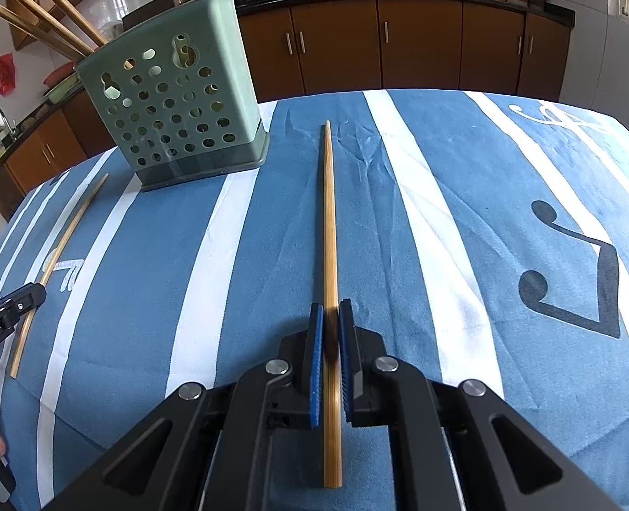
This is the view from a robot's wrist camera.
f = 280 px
> Can you tell how much farther the camera is from the surface at (x=373, y=21) than from the surface at (x=263, y=250)?
29.1 in
> In this photo, does the surface at (x=308, y=257) lie less than 10 in from the point the shot was taken from? (Y/N)
Y
> When you look at this picture and think about how far things are from the camera, which would you say is nearer, the surface at (x=257, y=345) or the pale green plastic utensil holder seen at (x=172, y=112)?
the surface at (x=257, y=345)
> From the pale green plastic utensil holder seen at (x=172, y=112), how far is the surface at (x=257, y=345)?
6.9 in
> Measure the surface at (x=373, y=21) to the surface at (x=344, y=70), straight line.
11.4 in
> How much distance separates the camera from the surface at (x=257, y=307)?
5.6 in
> In terms of depth, which comes first from the camera: the surface at (x=380, y=448) or the surface at (x=344, y=70)?
the surface at (x=380, y=448)
